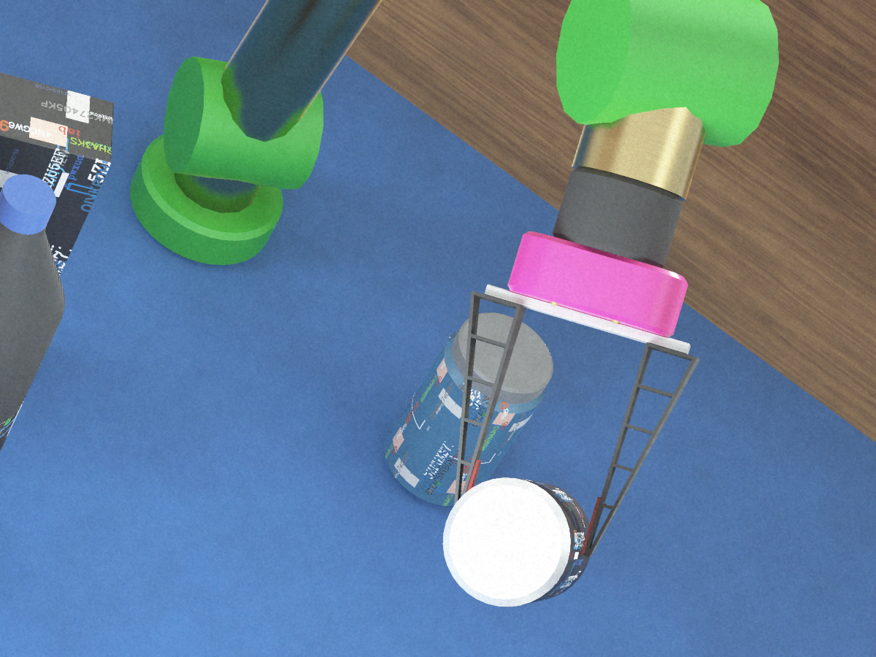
Input: Which sits in front relative to the camera, the can seen at x=515, y=542 or the spot at pixel x=767, y=117?
Output: The can seen at x=515, y=542 is closer to the camera.
Input: Would the jar seen at x=439, y=408 be farther from the viewpoint than the spot at pixel x=715, y=9? (Y/N)
Output: Y.
Input: Depth of the spot at pixel x=724, y=30 from the viewer, in m?
Output: Roughly 1.38 metres.
Input: For this image, is the camera closer to the spot at pixel x=666, y=168 or not, when compared with the spot at pixel x=390, y=436? (Y/N)
Output: Y.
